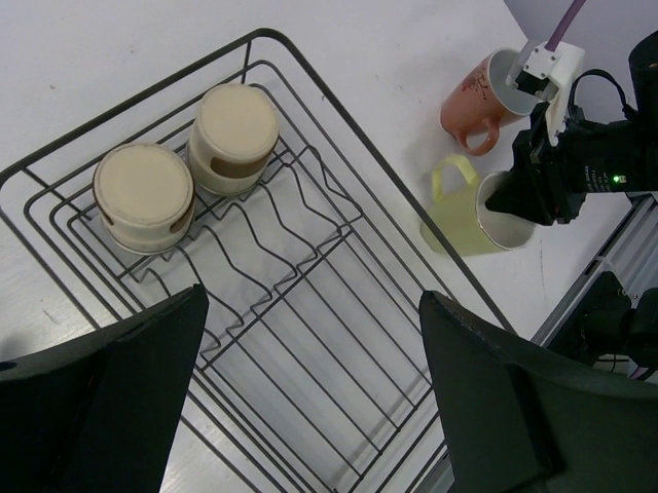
- Let me know whether pixel (150,454) is farther from the camera than 20 cm. Answer in JSON.
- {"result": false}
- Let me know whether pixel (628,160) is farther from the camera than 10 cm. Answer in JSON.
- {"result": true}
- Let me know whether pixel (388,465) is farther from the camera than 20 cm. Answer in JSON.
- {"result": true}
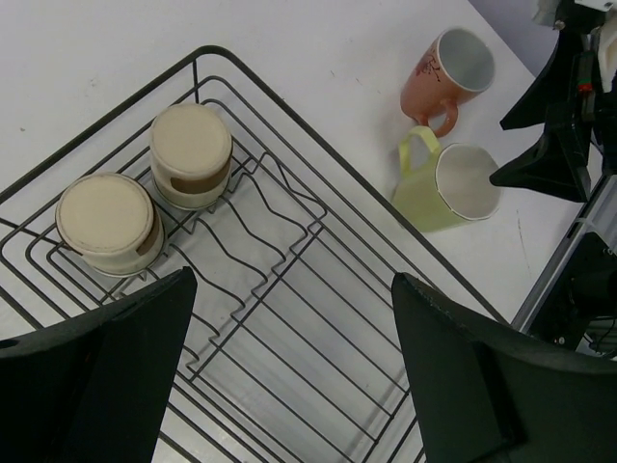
- Let me know whether pixel (474,217) is farther from the camera than 90 cm. Answer in JSON.
- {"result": false}
- Let me know whether pixel (448,149) is farther from the camera than 22 cm. Answer in JSON.
- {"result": true}
- Let me know whether pixel (245,334) is farther from the camera than 30 cm. Answer in JSON.
- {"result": true}
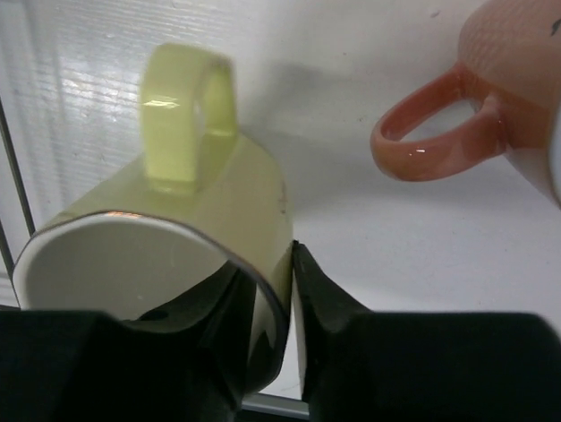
- Let me know whether pixel (272,26) is farther from the camera than 10 cm. Answer in JSON.
- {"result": true}
- Let me know whether pixel (182,80) is farther from the camera than 3 cm. Answer in JSON.
- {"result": true}
- Let me know whether pixel (418,366) is farther from the camera than 4.5 cm. Answer in JSON.
- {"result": false}
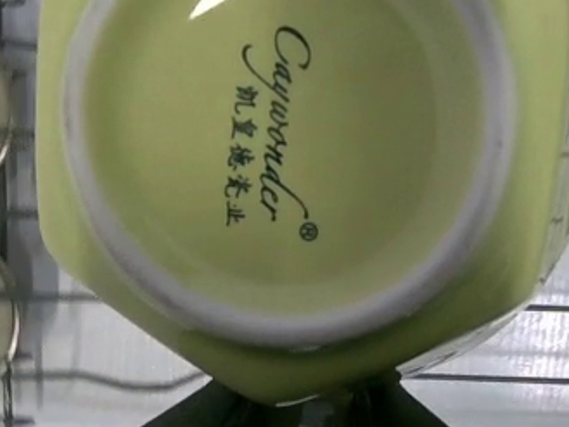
- Let me know whether pixel (355,144) is farther from the camera than 10 cm. Answer in JSON.
- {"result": false}
- Let me know whether pixel (434,140) is farther from the camera than 3.3 cm. Answer in JSON.
- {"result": true}
- Let me know whether pixel (99,275) is farther from the camera than 15 cm. Answer in JSON.
- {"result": false}
